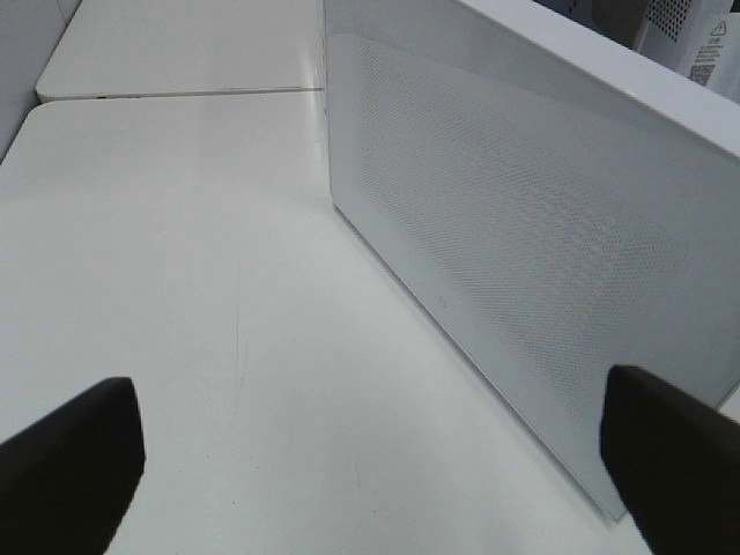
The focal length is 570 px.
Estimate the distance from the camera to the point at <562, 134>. Approximately 245 millimeters.
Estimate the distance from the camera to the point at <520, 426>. Approximately 381 millimeters.
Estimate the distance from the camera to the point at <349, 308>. Approximately 447 millimeters.
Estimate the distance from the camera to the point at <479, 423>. Approximately 381 millimeters.
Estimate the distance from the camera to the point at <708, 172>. Approximately 194 millimeters.
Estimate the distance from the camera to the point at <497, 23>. Approximately 252 millimeters.
